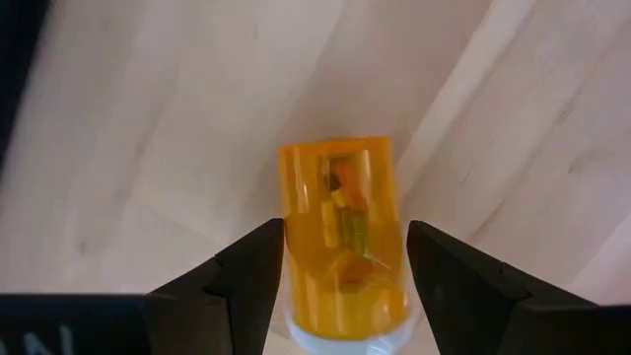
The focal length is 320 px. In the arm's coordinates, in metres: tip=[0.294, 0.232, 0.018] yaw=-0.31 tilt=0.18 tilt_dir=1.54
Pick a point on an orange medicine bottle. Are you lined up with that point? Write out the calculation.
Orange medicine bottle: at (344, 232)
Spot straight below the gripper: (347, 236)
Offset right in the image ≈ -0.001 m
Offset up in the image ≈ 0.004 m
Image right, in the arm's axes = (cos(yaw), sin(yaw)) = (cos(-0.31), sin(-0.31)) = (0.952, -0.305)
Image up, in the arm's axes = (-sin(yaw), cos(yaw)) = (0.305, 0.952)
Move = offset right × image right + offset up × image up = -0.001 × (0.952, -0.305) + 0.004 × (0.305, 0.952) = (0.000, 0.004) m
New position = tip + move = (0.294, 0.232) + (0.000, 0.004) = (0.294, 0.236) m
Length of the move = √(0.000² + 0.004²) = 0.004 m
Lined up (within 0.02 m)? 0.004 < 0.02, so yes
